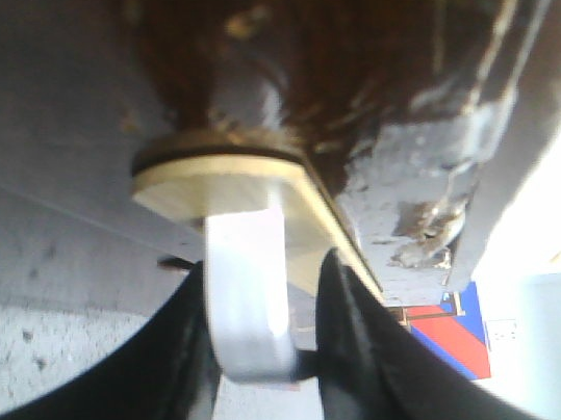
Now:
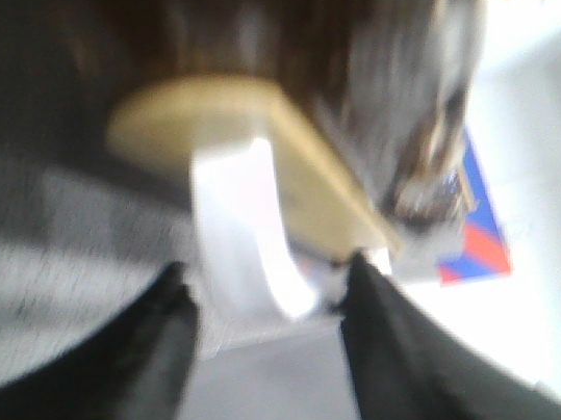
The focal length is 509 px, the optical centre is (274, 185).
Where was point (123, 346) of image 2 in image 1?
on the gripper
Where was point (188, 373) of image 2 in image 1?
out of view
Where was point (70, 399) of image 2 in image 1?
on the gripper
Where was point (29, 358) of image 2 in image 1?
out of view
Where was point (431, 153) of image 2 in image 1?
moved
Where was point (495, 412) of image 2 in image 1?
on the gripper
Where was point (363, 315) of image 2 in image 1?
on the gripper
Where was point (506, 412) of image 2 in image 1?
on the gripper
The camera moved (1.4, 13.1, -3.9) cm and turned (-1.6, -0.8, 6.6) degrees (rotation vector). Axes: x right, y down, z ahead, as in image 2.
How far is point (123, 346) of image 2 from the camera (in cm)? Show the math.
In image 1: it moves with the camera, so can't triangulate
Estimated depth ≈ 8.4 cm
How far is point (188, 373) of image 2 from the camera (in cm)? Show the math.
In image 1: out of view, so can't triangulate
Estimated depth ≈ 12.2 cm
